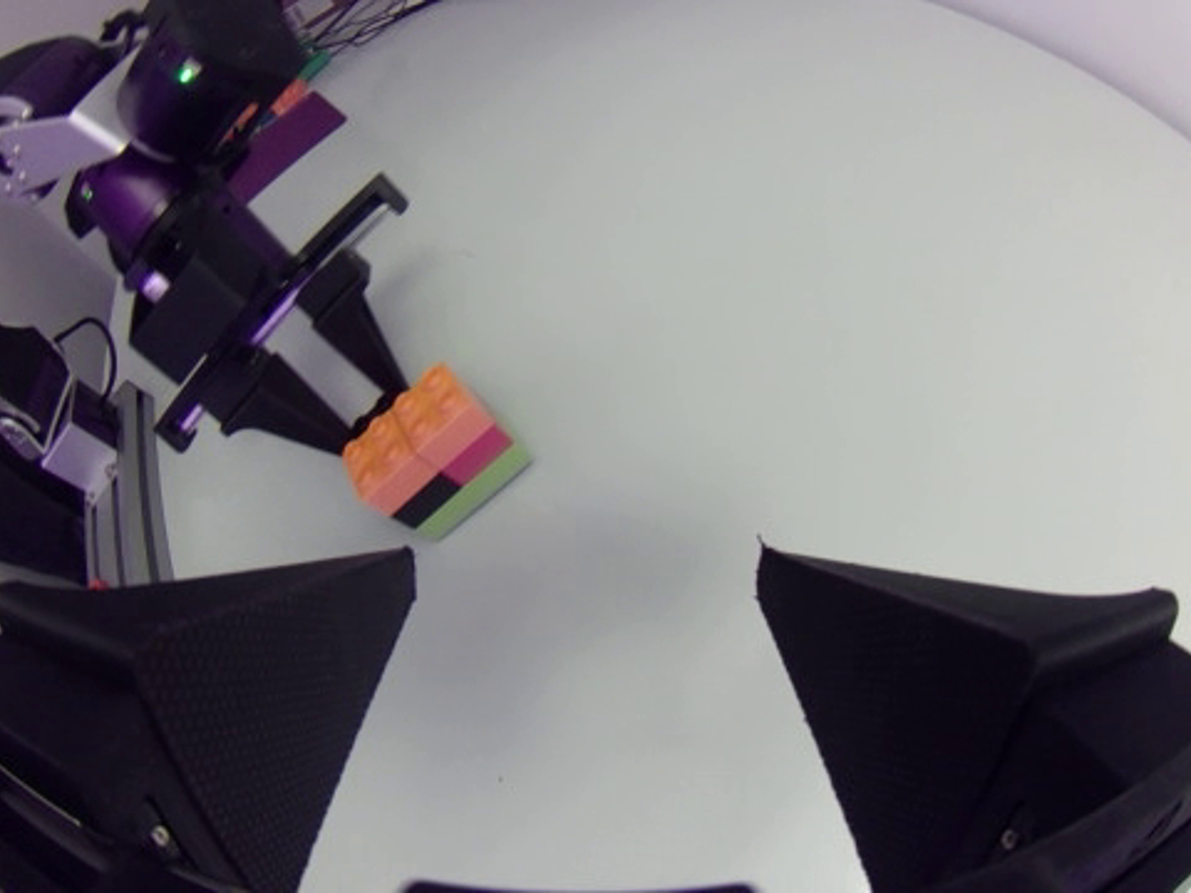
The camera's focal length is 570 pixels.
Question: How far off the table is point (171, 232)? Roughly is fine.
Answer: Its height is 171 millimeters.

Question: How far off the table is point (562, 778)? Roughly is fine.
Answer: Its height is 0 millimeters.

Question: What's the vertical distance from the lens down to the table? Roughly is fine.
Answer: It's 231 millimeters up.

